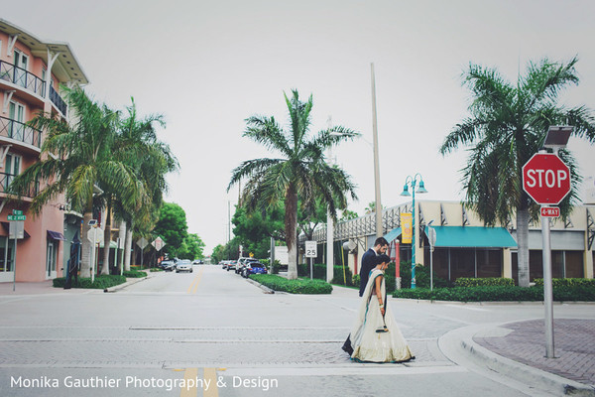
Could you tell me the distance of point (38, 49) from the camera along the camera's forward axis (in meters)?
31.6

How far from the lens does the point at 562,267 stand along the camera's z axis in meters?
31.6

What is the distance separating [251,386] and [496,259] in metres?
26.5

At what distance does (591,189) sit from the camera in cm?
3625

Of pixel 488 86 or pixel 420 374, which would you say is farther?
pixel 488 86

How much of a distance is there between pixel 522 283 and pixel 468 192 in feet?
13.8

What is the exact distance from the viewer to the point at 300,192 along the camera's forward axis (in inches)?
953

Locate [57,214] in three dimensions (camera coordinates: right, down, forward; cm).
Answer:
(-1662, 113, 3519)

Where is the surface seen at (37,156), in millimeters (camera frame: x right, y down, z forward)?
(-16079, -2603, 31453)

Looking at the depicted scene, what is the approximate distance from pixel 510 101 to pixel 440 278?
10.7m

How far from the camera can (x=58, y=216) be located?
35.5m

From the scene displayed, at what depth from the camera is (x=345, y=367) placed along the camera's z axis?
7.41 meters

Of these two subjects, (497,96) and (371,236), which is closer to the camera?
(497,96)

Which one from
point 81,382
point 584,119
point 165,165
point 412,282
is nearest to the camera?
point 81,382

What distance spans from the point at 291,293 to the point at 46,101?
19.9 meters

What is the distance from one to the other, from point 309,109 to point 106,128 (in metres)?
9.97

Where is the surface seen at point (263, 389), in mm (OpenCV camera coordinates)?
(-410, 2287, 6102)

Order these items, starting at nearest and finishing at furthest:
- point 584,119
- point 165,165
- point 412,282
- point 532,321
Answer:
1. point 532,321
2. point 584,119
3. point 412,282
4. point 165,165

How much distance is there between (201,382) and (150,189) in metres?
29.1

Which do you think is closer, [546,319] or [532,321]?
[546,319]

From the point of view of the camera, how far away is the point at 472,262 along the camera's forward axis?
96.5 ft

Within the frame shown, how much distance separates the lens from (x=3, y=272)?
29.3m

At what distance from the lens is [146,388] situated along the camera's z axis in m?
6.05
